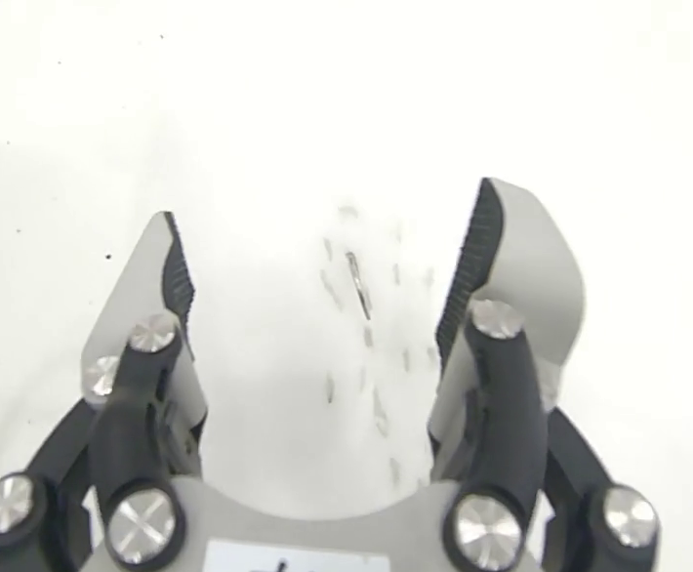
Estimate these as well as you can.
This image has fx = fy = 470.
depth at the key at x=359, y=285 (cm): 18
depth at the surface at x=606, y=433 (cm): 18
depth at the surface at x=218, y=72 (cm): 20
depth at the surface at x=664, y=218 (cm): 19
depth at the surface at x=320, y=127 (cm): 19
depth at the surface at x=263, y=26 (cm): 20
